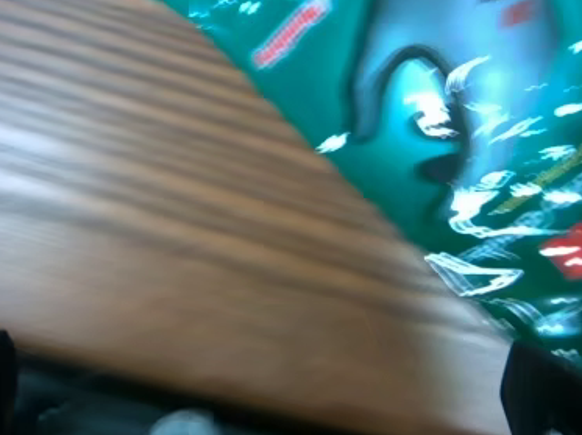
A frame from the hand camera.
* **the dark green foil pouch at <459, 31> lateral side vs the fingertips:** right
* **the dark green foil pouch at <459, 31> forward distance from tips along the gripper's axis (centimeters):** 12.0
